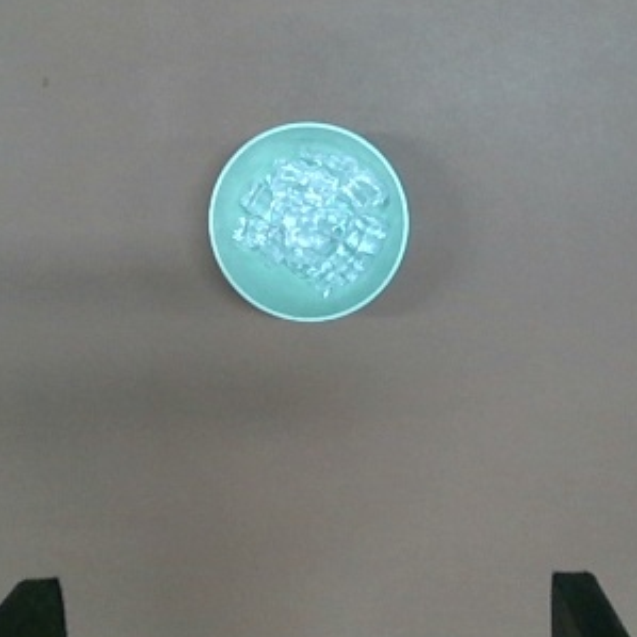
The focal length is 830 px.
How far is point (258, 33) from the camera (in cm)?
58.7
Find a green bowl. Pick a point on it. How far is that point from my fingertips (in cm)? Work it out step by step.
Where the fingertips would meet: pixel (308, 589), depth ~ 16.4 cm
Green bowl: pixel (265, 284), depth ~ 58.5 cm
Ahead = object depth - fingertip depth = 58.5 - 16.4 = 42.1 cm
Right of the fingertips ~ -5.8 cm
Down from the fingertips ~ -6.3 cm
Total distance = sqrt(ahead**2 + right**2 + down**2) = sqrt(42.1**2 + (-5.8)**2 + (-6.3)**2) = 43.0 cm
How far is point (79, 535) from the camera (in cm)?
65.2
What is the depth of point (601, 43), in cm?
58.6
